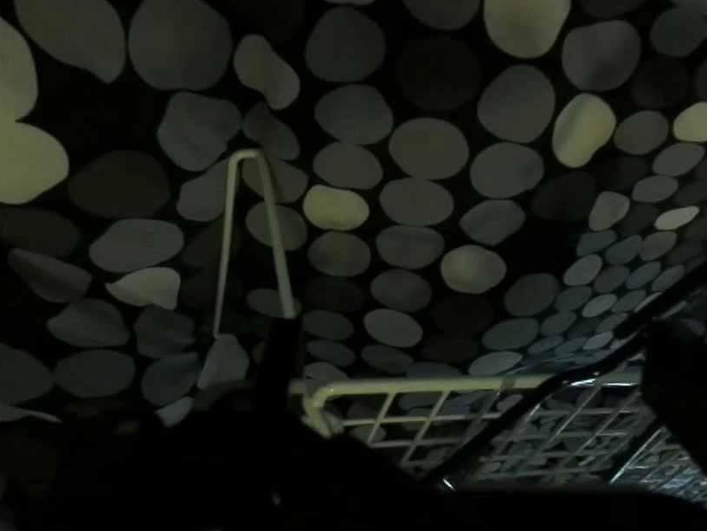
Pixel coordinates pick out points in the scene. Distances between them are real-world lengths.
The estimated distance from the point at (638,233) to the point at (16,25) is 16 inches.
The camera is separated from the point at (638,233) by 18 inches.
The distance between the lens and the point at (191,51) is 12 inches.
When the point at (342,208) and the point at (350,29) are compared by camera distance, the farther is the point at (342,208).
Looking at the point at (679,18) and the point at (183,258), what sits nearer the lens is the point at (679,18).
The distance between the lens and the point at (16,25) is 11 inches.
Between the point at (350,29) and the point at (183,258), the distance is 8 inches.
